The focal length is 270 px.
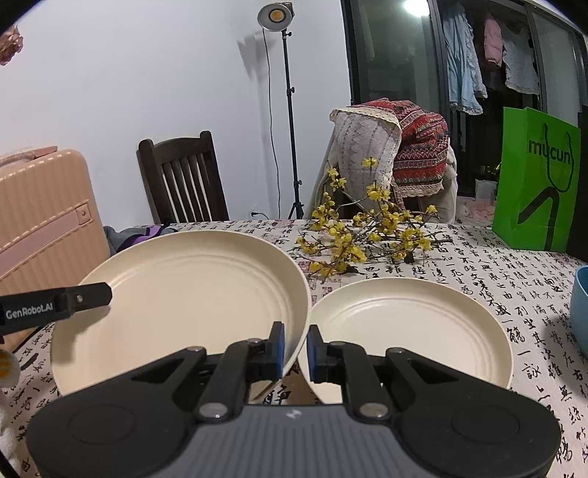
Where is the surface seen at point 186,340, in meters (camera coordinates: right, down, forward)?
(-0.075, 0.052, 0.173)

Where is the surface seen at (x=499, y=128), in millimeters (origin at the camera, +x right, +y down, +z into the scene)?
(2608, -1752, 2412)

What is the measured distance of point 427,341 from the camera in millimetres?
246

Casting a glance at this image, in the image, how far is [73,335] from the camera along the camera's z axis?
15.1cm

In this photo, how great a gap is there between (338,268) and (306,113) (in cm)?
149.0

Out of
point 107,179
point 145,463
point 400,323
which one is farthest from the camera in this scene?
point 107,179

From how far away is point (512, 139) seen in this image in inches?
14.18

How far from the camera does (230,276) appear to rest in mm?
211

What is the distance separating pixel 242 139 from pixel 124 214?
979 mm

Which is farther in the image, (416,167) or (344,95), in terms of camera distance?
(344,95)

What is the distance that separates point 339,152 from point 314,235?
60.5 centimetres

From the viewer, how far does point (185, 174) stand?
87.6 centimetres

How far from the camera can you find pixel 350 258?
16.22 inches

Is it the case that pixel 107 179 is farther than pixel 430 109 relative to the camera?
No

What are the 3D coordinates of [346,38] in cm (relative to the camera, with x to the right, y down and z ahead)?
(34.2, -153.5, 134.6)

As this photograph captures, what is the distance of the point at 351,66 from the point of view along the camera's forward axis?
57.39 inches

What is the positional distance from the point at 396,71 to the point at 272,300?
6.616ft

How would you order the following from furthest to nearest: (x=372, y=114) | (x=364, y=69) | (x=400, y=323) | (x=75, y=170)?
(x=364, y=69)
(x=372, y=114)
(x=75, y=170)
(x=400, y=323)

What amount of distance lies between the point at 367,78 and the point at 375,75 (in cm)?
6.6

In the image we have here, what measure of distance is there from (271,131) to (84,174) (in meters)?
1.442

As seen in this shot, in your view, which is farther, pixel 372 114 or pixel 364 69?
pixel 364 69

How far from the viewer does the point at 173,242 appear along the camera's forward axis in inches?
8.81

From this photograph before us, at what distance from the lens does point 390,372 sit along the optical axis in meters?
0.080
